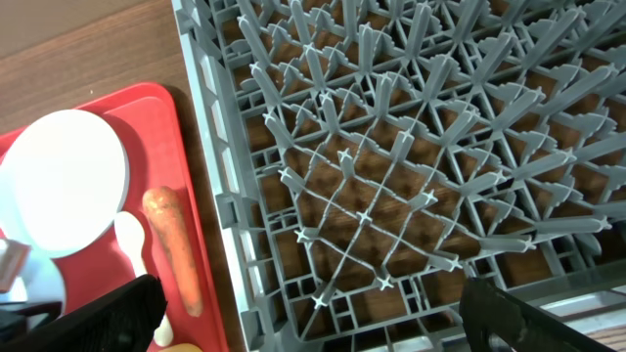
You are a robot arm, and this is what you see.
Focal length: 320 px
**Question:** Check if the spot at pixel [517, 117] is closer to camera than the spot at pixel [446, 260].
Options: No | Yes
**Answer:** No

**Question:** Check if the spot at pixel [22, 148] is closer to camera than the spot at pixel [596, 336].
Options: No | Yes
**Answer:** No

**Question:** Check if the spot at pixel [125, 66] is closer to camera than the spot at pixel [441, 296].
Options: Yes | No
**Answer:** No

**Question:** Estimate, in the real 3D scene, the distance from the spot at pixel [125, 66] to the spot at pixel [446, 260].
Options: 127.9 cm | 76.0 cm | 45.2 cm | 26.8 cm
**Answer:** 45.2 cm

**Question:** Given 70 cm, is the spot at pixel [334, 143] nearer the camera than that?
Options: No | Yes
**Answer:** Yes

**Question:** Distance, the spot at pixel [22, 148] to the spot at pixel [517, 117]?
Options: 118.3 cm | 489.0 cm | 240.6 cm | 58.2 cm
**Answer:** 58.2 cm

